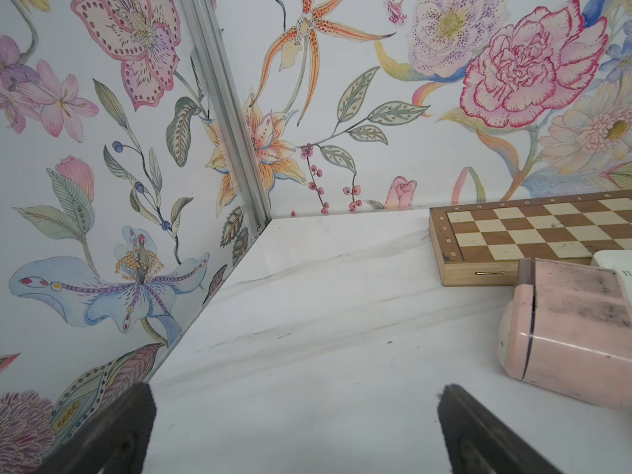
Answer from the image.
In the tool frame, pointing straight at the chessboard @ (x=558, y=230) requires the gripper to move down.
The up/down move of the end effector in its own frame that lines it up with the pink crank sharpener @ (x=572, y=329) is 1.4 in down.
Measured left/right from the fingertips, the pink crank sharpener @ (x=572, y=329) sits 6.6 in to the right.
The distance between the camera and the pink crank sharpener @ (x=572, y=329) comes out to 6.9 in.
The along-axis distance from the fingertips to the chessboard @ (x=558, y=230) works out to 7.9 in.
